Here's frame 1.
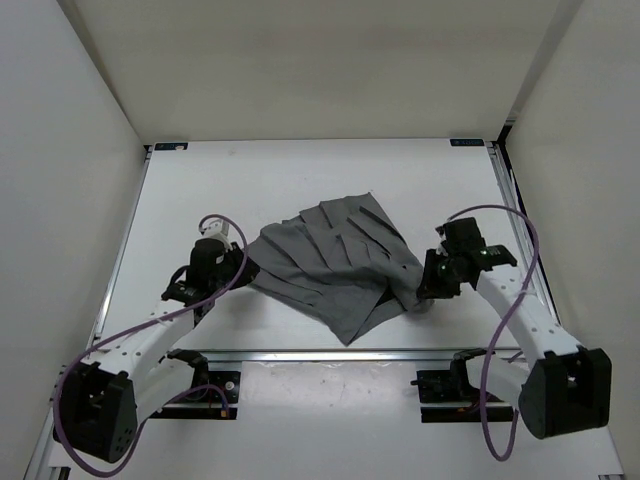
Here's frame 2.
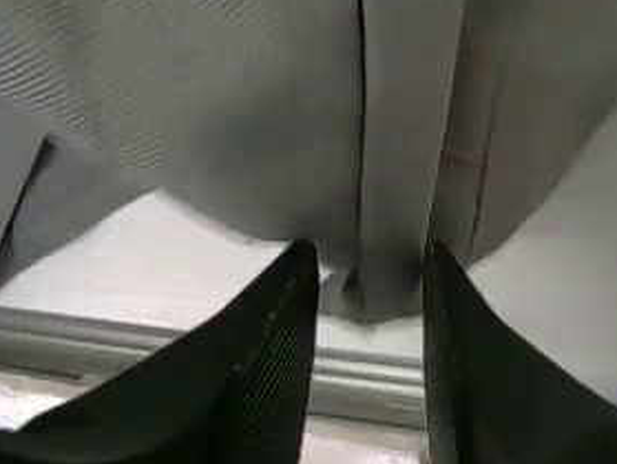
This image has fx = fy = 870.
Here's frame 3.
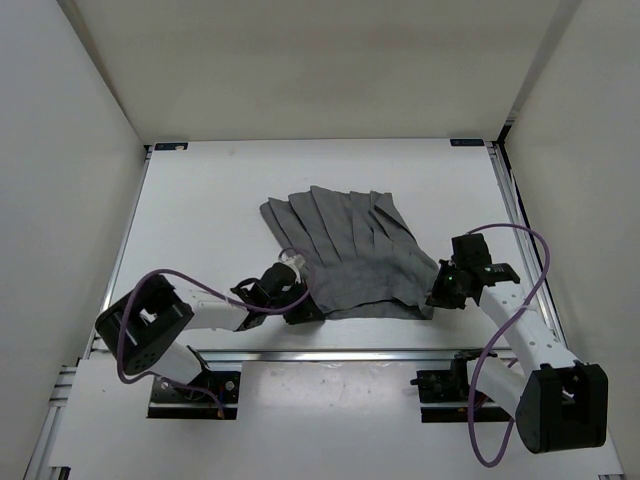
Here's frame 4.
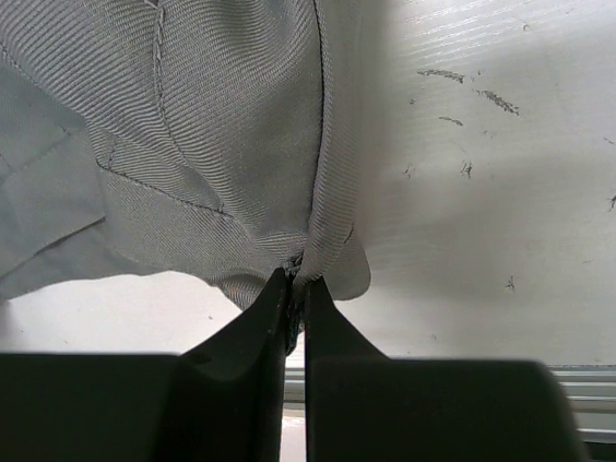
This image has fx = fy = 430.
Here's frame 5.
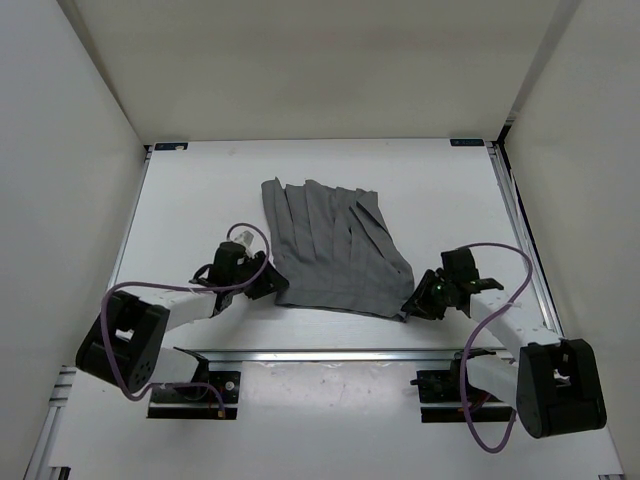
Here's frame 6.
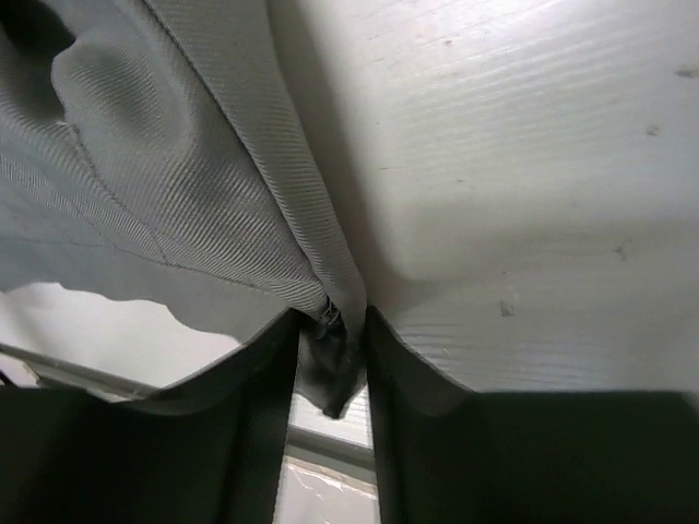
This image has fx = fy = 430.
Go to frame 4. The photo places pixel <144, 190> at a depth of 7.0 inches.
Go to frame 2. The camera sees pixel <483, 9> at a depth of 7.4 inches.
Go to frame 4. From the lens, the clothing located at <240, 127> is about 5.2 inches away.
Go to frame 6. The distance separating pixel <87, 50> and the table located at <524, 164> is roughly 4.6 inches.
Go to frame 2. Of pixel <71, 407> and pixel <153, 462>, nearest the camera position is pixel <153, 462>.
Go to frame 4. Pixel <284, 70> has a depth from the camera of 5.0 inches.
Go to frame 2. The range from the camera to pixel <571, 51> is 7.6 inches.
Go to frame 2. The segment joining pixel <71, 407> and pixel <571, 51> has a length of 5.8 inches.
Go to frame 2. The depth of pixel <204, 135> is 5.2 inches.
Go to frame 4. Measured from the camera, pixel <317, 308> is 4.2 inches away.
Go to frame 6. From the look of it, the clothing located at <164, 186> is 4.6 inches from the camera.
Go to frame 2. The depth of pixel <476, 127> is 7.7 inches.
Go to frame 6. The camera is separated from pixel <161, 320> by 9.5 inches.
